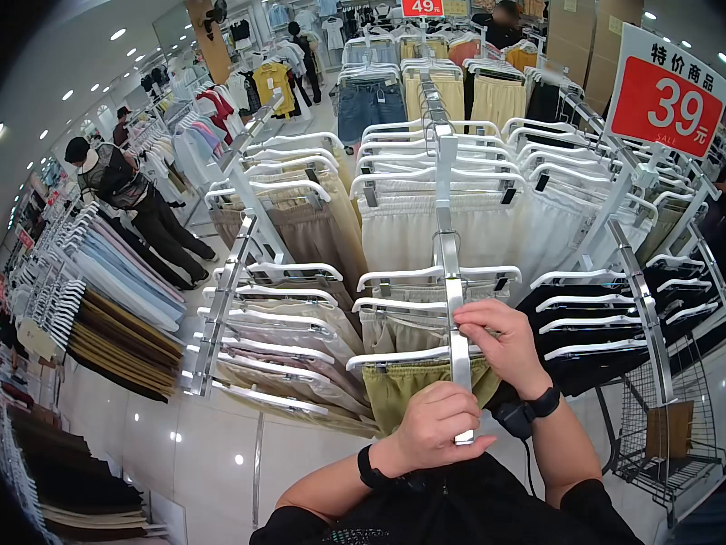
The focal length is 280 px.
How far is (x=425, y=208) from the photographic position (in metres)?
0.560

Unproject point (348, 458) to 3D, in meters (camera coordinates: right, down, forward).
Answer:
(-0.027, 0.285, 0.361)

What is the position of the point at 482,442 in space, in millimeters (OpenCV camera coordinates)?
(131, 191, 248)

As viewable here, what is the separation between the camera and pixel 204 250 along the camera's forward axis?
2.138 m

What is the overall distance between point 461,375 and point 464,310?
8.7 cm

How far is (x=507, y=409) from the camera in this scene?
31.1 centimetres

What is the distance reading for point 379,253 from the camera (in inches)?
27.83

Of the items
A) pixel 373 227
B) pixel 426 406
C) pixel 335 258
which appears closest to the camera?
pixel 426 406

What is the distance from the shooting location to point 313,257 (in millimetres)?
725

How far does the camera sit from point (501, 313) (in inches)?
12.87

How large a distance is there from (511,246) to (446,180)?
357 mm

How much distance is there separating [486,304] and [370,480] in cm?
29.0

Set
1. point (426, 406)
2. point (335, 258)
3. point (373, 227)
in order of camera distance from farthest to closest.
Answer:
1. point (335, 258)
2. point (373, 227)
3. point (426, 406)

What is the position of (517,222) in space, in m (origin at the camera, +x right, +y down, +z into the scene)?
(0.383, -0.126, 0.610)

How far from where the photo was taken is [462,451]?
0.255m

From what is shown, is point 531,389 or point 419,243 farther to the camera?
point 419,243

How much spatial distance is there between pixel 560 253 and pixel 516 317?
46.4cm

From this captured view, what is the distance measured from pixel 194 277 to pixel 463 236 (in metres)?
2.273

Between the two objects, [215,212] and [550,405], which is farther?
[215,212]

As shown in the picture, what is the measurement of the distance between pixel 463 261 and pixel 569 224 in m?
0.296

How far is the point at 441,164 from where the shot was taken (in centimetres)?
41.3

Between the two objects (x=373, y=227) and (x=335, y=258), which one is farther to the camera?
(x=335, y=258)

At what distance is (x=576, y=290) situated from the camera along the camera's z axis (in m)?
0.518
